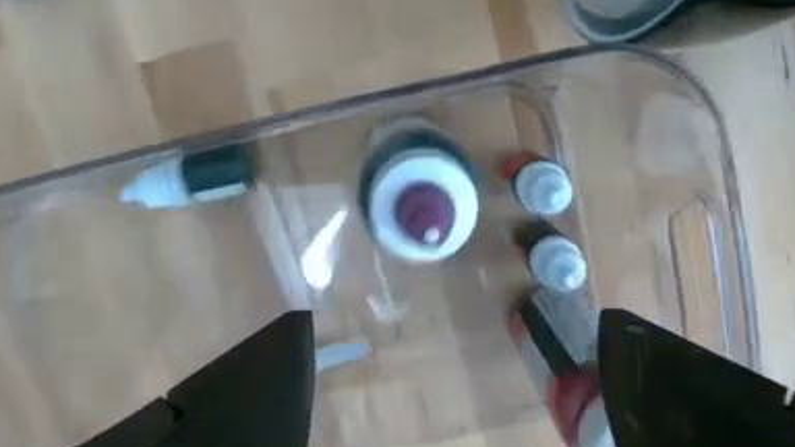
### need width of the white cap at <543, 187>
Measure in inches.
About 0.8 in across.

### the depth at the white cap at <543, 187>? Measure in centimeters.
The white cap at <543, 187> sits about 23.0 cm away.

